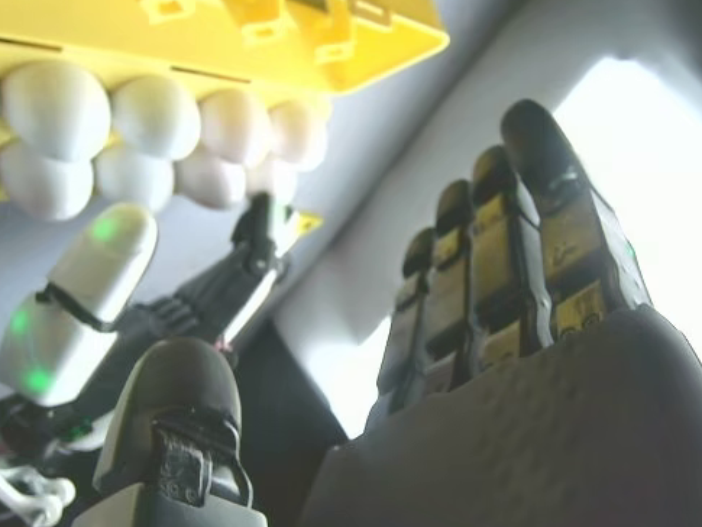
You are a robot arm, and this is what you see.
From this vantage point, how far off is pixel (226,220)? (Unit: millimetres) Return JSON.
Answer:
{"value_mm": 412}
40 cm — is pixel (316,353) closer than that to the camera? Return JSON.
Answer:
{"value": false}
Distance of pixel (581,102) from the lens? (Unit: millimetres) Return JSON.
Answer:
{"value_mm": 356}
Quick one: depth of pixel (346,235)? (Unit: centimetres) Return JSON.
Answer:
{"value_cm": 54.6}
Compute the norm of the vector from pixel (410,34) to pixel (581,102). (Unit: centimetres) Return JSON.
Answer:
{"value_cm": 17.9}
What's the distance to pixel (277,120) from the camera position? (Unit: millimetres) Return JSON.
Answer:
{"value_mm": 289}
